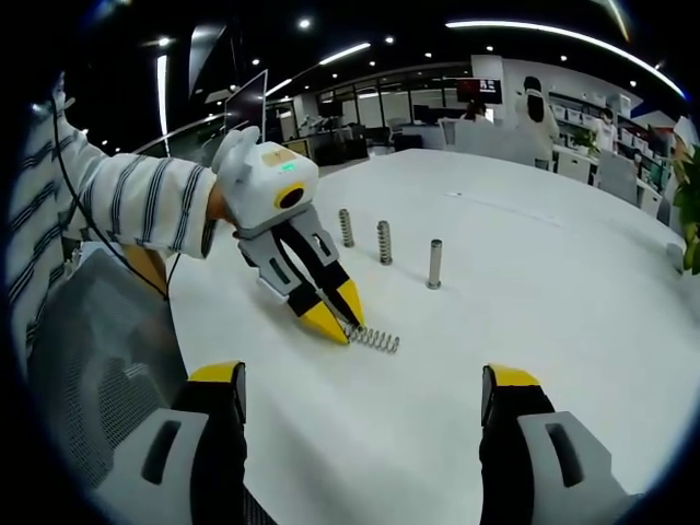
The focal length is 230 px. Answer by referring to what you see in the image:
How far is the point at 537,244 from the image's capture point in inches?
11.55

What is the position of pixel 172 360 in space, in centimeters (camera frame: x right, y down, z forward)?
(-24.7, 12.3, 21.3)

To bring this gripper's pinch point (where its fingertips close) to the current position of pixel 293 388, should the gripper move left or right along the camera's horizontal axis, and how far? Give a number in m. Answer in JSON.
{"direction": "left", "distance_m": 0.061}

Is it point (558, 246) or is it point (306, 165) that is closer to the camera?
point (306, 165)

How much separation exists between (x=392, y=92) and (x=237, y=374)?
5987 mm

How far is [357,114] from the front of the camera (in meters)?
4.967

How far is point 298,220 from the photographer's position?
212mm

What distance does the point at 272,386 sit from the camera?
0.180 m

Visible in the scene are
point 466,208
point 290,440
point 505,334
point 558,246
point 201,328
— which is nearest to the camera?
point 290,440

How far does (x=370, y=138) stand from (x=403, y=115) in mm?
989

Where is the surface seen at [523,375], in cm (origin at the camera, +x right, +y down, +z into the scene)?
(6.0, 4.0, 6.3)

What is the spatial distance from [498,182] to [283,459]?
0.738 meters

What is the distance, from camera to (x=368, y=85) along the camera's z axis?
4432mm

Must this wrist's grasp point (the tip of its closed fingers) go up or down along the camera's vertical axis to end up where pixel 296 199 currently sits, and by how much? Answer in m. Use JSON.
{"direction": "up", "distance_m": 0.115}

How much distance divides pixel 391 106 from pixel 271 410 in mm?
5947

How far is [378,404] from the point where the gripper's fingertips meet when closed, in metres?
0.058

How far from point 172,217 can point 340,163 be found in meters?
5.061

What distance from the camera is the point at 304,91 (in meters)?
4.677

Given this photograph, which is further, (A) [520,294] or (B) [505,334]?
(A) [520,294]

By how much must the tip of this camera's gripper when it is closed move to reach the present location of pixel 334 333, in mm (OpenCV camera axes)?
(-26, -3, 75)

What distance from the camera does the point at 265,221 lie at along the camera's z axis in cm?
17.6

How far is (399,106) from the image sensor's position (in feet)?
14.583

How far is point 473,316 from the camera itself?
0.700ft

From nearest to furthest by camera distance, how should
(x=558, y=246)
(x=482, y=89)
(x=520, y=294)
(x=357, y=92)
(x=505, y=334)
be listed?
(x=505, y=334)
(x=520, y=294)
(x=558, y=246)
(x=482, y=89)
(x=357, y=92)

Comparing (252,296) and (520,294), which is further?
(252,296)

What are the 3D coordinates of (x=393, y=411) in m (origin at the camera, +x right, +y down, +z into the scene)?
(0.026, 0.111, 0.152)

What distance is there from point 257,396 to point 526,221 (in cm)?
49.5
